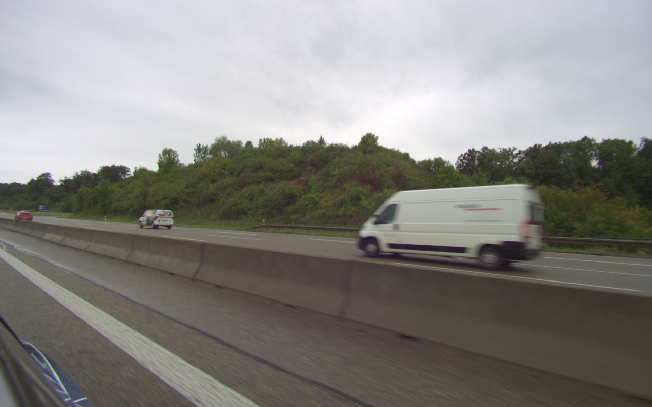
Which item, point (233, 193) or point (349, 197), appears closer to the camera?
point (349, 197)

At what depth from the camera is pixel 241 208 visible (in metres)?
44.4

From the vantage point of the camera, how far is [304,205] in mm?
37946

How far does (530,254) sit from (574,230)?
1.15 meters

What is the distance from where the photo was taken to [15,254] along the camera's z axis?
11632 millimetres

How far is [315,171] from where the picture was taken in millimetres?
48474

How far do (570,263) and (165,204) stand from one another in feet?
197

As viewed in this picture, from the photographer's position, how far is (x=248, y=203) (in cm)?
4535

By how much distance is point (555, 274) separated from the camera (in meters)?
8.81

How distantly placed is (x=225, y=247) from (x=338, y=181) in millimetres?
26591

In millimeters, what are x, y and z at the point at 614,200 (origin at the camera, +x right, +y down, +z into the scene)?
(6966, -44, 8049)

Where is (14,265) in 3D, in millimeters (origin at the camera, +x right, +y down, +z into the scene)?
(-8338, 1663, 9225)

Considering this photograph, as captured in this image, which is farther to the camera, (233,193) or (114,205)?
(114,205)

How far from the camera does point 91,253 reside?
11.7 metres

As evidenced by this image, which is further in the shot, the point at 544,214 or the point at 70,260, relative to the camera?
the point at 70,260

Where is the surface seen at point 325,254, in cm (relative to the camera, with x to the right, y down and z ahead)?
(18, 195, 1296)

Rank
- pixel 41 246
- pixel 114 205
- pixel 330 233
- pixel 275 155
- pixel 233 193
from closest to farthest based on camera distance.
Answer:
pixel 41 246 < pixel 330 233 < pixel 233 193 < pixel 275 155 < pixel 114 205

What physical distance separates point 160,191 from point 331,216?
5031 cm

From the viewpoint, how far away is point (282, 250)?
46.0ft

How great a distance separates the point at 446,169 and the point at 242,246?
30.8m

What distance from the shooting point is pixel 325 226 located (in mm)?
33596

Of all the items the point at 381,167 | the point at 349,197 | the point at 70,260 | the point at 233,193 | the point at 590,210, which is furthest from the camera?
the point at 233,193

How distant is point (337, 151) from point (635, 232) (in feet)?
150
